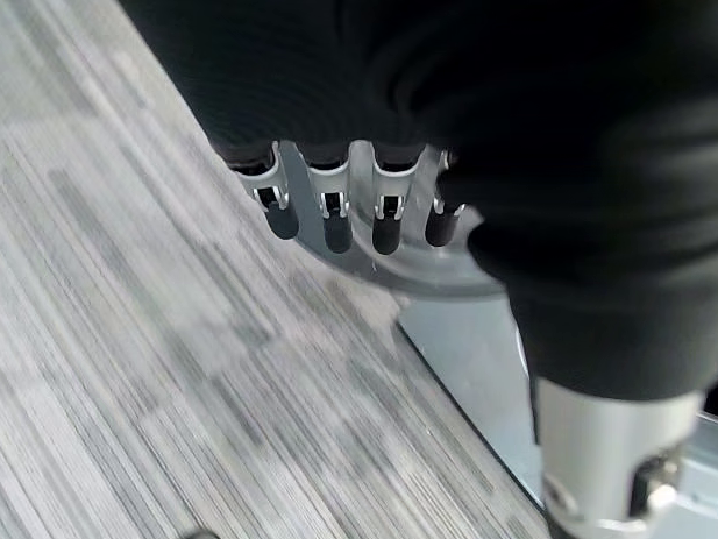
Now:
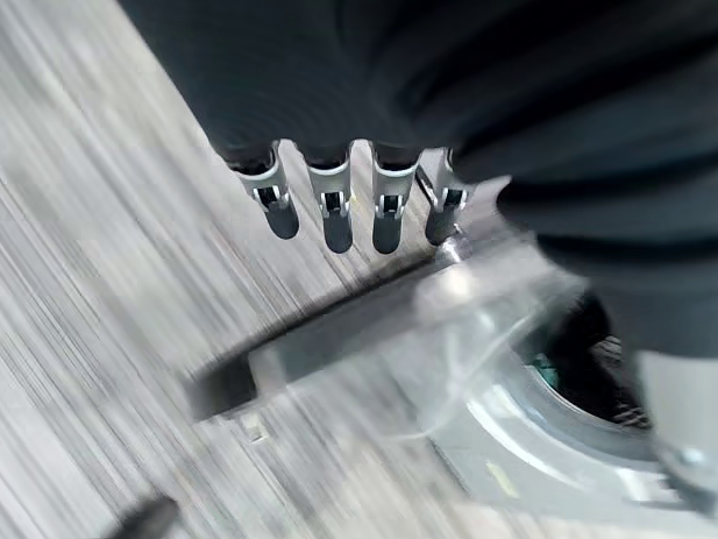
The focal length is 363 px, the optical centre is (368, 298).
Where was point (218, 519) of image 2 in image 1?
out of view
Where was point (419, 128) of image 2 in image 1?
on the gripper
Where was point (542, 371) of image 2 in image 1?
hidden
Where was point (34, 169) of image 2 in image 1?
[74, 167]
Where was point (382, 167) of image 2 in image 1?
on the gripper
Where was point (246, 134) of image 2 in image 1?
on the gripper
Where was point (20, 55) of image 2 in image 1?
[62, 63]
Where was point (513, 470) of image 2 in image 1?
hidden
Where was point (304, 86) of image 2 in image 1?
on the gripper
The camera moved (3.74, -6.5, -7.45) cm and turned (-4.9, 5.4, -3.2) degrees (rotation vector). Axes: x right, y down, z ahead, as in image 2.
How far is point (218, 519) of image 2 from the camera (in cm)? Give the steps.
In image 1: out of view, so can't triangulate
Depth ≈ 53.9 cm
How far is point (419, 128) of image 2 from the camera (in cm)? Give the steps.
In image 1: it moves with the camera, so can't triangulate
Depth ≈ 6.4 cm
